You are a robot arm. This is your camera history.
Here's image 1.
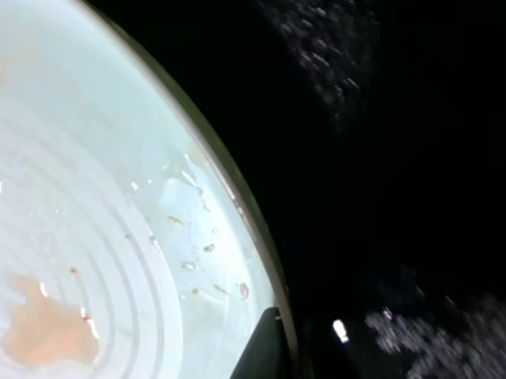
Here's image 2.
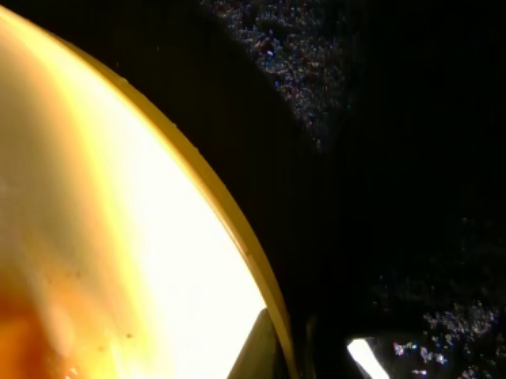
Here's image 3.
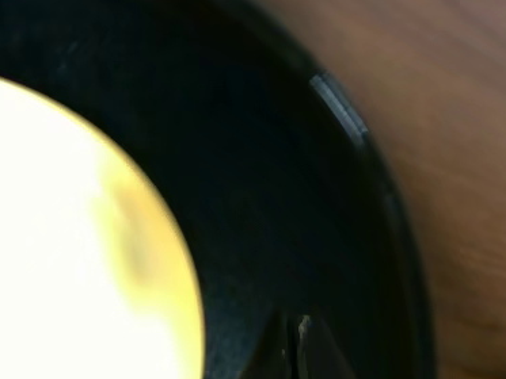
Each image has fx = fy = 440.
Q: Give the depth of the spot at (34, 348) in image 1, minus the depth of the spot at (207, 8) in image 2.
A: 4.4 cm.
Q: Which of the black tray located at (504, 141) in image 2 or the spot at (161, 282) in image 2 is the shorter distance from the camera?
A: The black tray located at (504, 141) in image 2.
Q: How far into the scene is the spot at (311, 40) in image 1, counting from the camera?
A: 7.7 cm.
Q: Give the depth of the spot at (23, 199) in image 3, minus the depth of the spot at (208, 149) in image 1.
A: 7.2 cm.
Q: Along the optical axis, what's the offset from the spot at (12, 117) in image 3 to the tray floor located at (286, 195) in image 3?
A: 4.0 cm.
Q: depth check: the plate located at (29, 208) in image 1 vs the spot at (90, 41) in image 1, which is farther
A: The plate located at (29, 208) in image 1.
